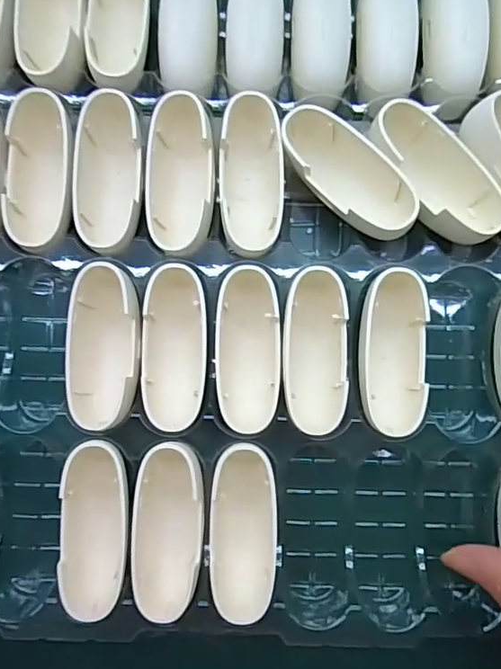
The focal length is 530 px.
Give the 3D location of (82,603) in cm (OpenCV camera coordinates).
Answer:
(-6.8, 10.9, 21.0)

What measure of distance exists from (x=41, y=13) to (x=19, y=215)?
0.10m

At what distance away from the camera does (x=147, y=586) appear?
0.21 meters

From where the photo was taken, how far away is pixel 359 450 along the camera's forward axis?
241 millimetres

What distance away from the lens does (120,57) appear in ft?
0.84

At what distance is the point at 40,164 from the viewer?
248mm

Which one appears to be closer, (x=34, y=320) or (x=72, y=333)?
(x=72, y=333)

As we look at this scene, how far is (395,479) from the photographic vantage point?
24.0cm

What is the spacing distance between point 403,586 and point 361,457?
0.196ft

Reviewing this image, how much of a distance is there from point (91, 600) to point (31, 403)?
0.294ft

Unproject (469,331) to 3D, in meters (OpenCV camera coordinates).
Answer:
(0.102, -0.001, 0.245)

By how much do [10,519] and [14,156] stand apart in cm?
16.3

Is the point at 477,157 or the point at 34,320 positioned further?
the point at 34,320

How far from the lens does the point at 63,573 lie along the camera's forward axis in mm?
209

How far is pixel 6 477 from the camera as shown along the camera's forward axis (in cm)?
23.5

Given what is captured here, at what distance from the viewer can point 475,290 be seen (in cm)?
24.6

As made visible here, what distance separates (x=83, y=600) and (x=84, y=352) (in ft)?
0.33

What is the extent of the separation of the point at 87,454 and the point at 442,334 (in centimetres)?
17.2

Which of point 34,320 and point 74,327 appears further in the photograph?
point 34,320

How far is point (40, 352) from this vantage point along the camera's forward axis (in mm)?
247

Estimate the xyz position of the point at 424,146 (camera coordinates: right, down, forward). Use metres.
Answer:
(0.077, -0.083, 0.235)
